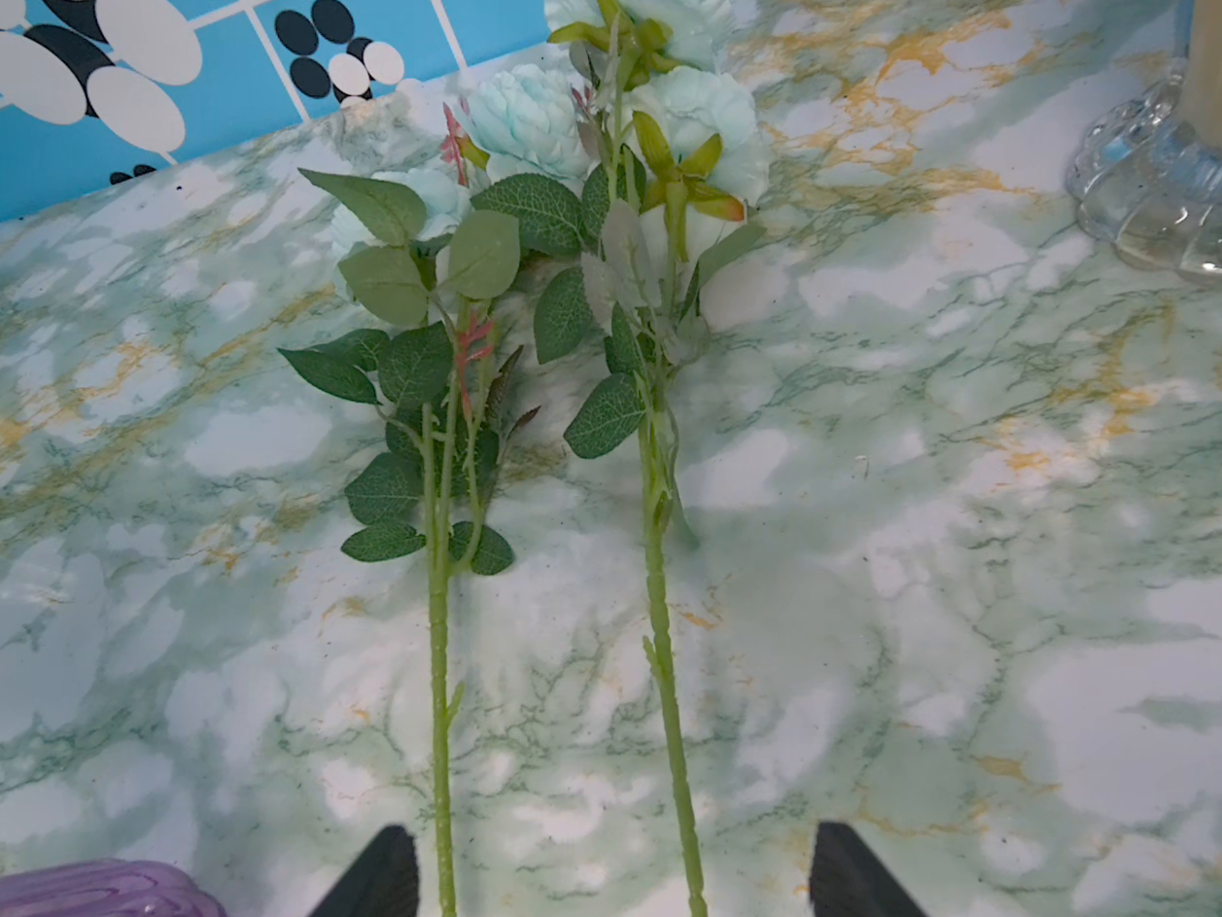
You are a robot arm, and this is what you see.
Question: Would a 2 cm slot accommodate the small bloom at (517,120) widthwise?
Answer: No

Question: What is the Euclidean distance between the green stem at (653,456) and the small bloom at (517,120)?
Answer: ~6.4 in

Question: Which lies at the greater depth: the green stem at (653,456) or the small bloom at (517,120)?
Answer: The small bloom

